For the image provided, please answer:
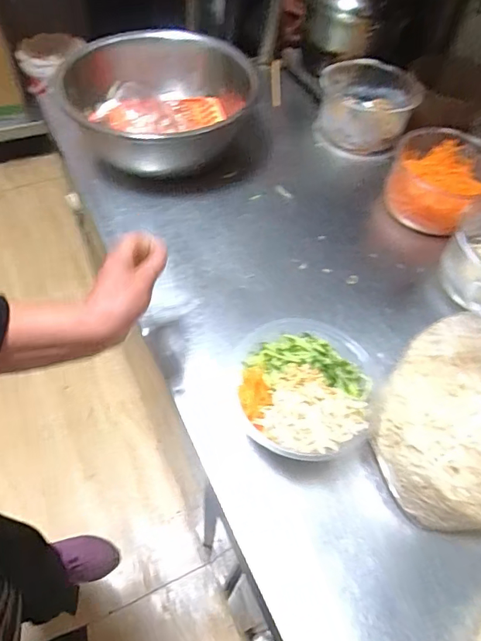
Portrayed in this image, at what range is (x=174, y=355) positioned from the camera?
60.1cm

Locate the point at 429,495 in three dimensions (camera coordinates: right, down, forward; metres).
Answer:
(0.188, 0.175, 0.465)

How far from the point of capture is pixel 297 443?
1.545ft

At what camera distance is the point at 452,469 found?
455 mm

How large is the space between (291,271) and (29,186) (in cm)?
162.7

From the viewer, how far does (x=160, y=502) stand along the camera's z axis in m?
1.251

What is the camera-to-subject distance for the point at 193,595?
1137 mm

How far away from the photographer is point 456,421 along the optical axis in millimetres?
464

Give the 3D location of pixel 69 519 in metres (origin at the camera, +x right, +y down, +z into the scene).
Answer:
(-0.447, 0.521, 1.220)

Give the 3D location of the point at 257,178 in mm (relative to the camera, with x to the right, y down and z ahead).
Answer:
(29, -252, 825)

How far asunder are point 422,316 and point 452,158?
12.67 inches

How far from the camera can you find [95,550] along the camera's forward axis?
1161 mm

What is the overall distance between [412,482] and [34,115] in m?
1.987

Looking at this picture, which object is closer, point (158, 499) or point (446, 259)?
point (446, 259)

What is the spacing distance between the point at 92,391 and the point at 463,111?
1.163 metres

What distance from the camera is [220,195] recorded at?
2.596 feet

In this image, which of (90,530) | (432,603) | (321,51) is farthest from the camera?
(90,530)

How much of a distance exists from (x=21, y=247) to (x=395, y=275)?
159.4cm

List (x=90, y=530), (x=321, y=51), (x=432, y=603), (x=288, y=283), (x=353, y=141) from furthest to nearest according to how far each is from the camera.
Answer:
1. (x=90, y=530)
2. (x=321, y=51)
3. (x=353, y=141)
4. (x=288, y=283)
5. (x=432, y=603)

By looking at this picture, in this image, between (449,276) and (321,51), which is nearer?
(449,276)

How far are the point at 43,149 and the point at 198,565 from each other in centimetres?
171.0

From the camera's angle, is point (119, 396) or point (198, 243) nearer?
point (198, 243)

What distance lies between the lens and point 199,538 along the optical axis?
3.939 feet
